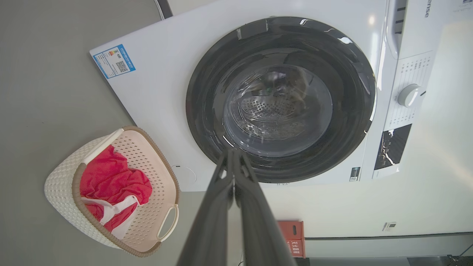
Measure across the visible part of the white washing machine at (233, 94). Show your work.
Actual size ≈ 81.0 cm
Edge pixels: (120, 100), (426, 84)
Size in pixels = √((426 − 120)² + (100 − 84)²) = 306 px
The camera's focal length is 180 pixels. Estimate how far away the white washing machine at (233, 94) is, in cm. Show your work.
Depth = focal length × actual size / size in pixels = 180 × 81.0 / 306 = 47.6 cm
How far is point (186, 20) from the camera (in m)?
0.389
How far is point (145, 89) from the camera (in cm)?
50.9
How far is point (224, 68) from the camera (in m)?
0.422
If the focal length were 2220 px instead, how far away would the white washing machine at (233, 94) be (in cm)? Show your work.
Depth = focal length × actual size / size in pixels = 2220 × 81.0 / 306 = 587.6 cm
